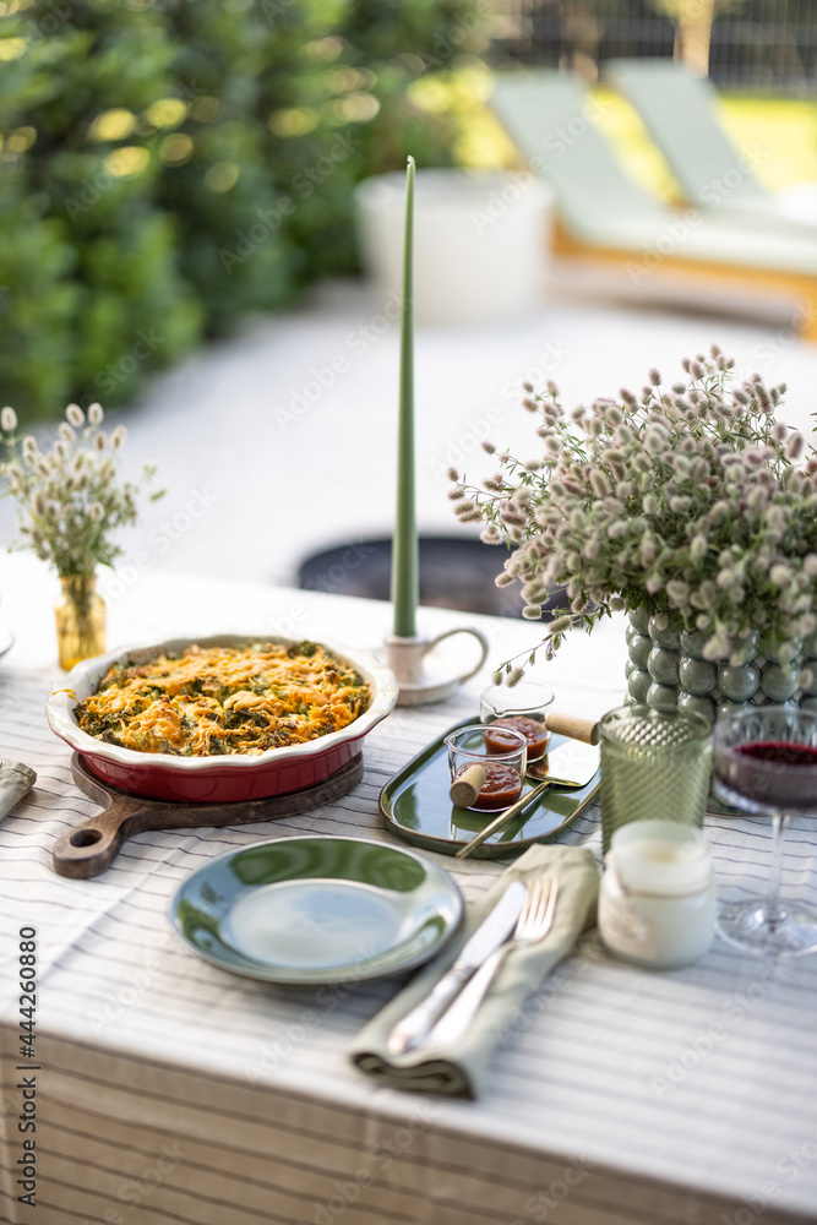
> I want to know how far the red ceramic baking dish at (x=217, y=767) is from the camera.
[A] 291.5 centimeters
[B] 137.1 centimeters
[B]
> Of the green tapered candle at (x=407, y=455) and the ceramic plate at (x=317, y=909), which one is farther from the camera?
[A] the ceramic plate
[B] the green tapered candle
[B]
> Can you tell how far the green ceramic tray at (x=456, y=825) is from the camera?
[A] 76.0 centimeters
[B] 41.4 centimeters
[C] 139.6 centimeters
[C]
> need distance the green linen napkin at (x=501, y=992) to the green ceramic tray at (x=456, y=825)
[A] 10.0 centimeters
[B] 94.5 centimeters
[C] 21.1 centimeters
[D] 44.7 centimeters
[C]
